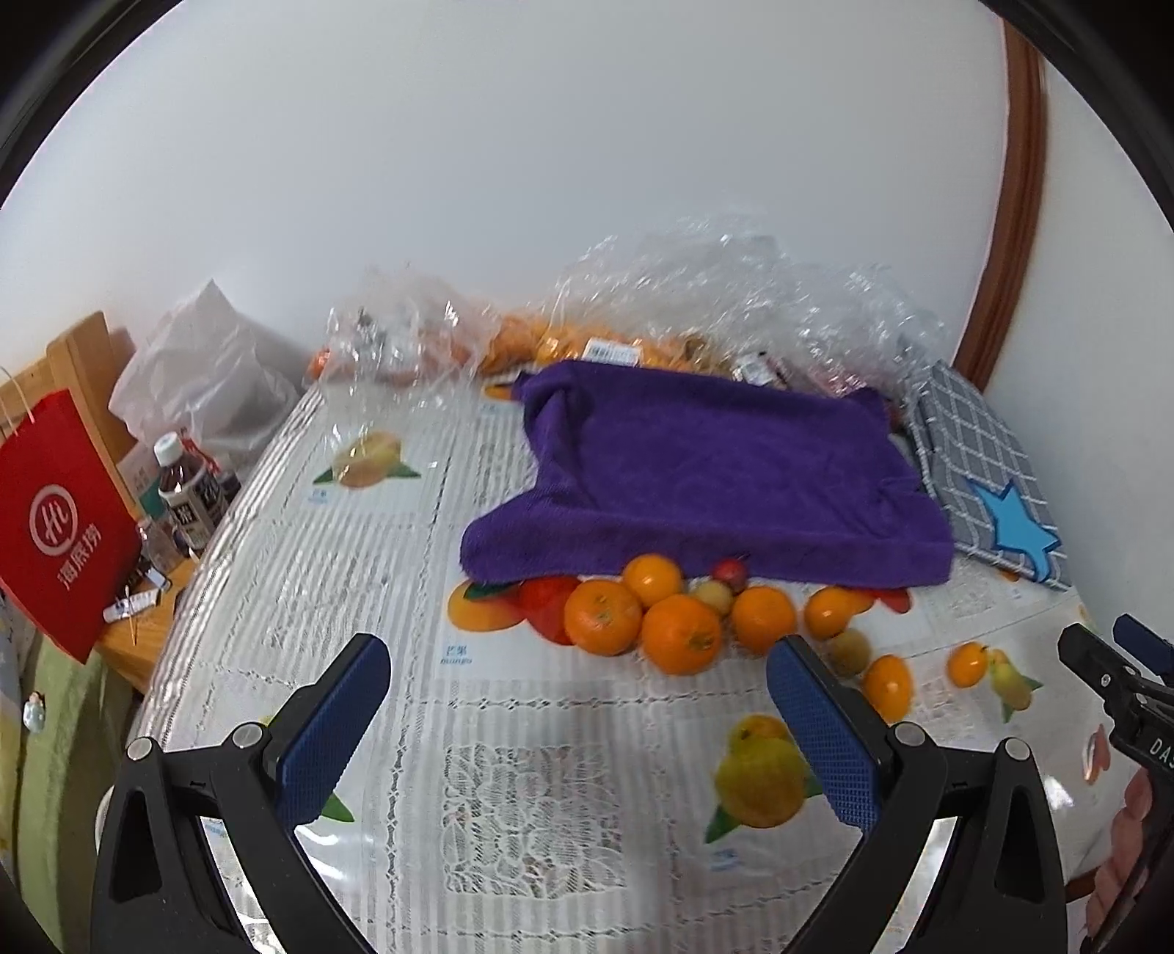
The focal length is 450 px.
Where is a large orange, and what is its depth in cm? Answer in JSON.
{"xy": [601, 614], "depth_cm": 22.3}
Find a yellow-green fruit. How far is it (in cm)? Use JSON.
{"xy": [756, 780], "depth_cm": 18.2}
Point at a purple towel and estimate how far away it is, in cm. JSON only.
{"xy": [690, 468], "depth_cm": 35.5}
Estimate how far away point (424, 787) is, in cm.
17.1
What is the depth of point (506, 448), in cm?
35.9
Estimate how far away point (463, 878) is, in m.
0.141
